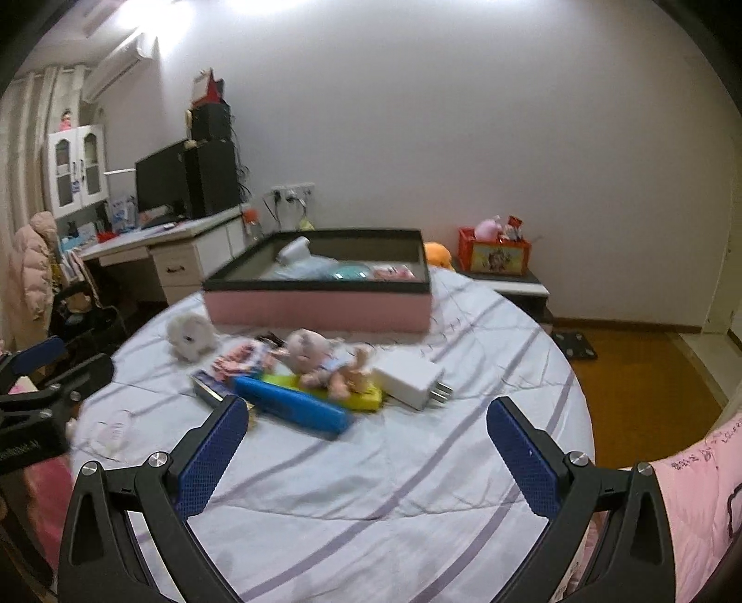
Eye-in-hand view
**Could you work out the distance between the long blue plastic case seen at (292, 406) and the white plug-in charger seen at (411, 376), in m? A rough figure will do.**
around 0.09 metres

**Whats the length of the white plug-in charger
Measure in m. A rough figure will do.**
around 0.07 metres

